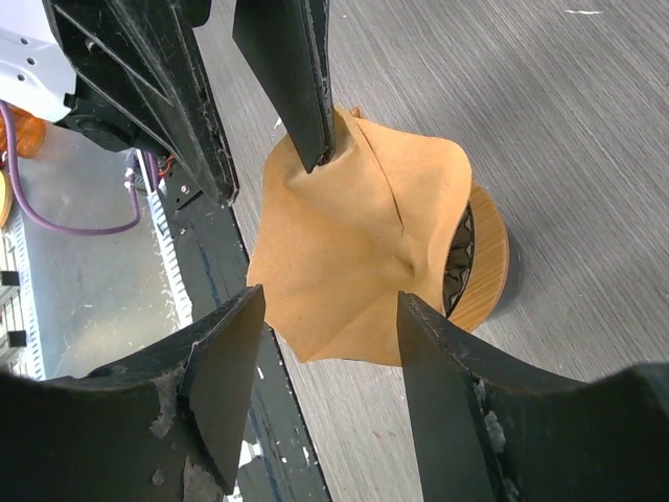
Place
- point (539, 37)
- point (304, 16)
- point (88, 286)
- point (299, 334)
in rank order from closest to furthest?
point (304, 16), point (299, 334), point (539, 37), point (88, 286)

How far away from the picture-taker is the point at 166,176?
0.536m

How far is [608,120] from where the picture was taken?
0.292 meters

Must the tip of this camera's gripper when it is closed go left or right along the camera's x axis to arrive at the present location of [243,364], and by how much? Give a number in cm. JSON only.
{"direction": "left", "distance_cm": 2.4}

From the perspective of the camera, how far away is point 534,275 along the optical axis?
30.7cm

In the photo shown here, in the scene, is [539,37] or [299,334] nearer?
[299,334]

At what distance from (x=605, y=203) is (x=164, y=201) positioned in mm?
486

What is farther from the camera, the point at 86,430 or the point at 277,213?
the point at 277,213

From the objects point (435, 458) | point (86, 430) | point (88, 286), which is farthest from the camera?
point (88, 286)

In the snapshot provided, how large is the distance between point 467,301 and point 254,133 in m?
0.357

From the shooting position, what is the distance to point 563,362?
0.956ft

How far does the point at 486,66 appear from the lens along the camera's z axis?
0.340 m

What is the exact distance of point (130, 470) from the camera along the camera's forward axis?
61mm

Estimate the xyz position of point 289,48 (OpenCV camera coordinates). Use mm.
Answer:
(-18, -75, 152)

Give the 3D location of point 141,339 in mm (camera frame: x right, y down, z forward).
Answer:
(-256, 117, 536)

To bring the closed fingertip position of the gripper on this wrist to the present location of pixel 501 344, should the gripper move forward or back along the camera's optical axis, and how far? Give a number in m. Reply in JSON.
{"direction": "forward", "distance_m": 0.165}

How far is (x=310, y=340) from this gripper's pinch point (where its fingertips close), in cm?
3.0

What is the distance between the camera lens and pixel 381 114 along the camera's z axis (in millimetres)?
387

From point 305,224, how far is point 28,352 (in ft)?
2.446

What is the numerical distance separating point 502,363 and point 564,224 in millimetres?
260

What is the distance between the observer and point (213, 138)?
0.441 ft

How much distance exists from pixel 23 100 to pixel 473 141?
1.364 ft

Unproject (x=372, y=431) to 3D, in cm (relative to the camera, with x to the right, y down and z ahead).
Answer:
(3.2, 16.0, 36.1)

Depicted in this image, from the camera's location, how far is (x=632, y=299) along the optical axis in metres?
0.274

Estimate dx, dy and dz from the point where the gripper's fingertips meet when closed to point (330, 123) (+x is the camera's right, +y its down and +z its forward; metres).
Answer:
(0.001, -0.067, 0.010)

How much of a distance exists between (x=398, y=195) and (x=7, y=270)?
0.883m
